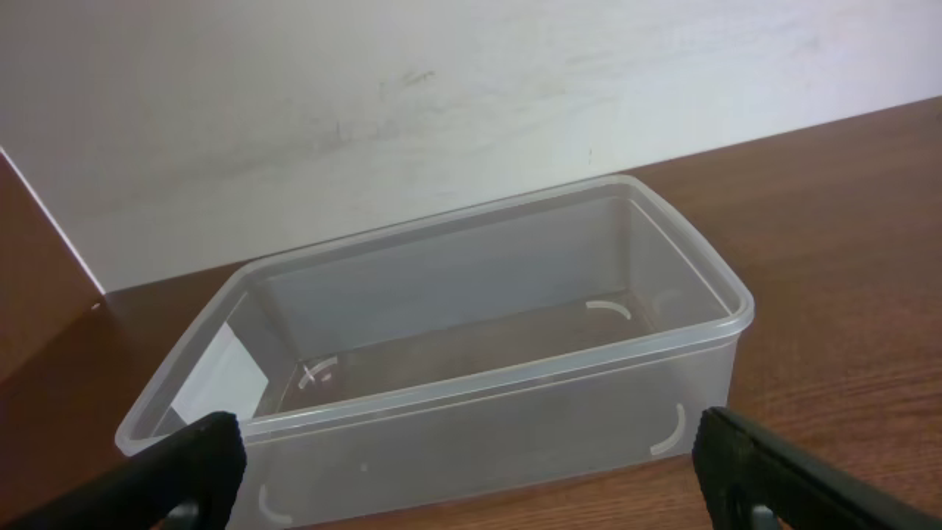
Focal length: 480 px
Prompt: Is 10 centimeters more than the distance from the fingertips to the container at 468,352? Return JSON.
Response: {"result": false}

